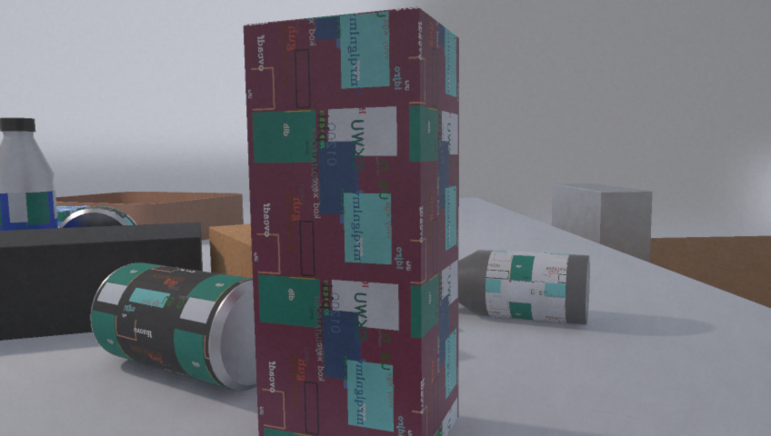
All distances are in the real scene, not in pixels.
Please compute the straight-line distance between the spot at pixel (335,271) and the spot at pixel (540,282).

255 mm

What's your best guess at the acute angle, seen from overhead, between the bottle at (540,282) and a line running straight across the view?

22°

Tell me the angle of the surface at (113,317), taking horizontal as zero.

80°

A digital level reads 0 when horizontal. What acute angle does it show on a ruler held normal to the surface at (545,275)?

31°

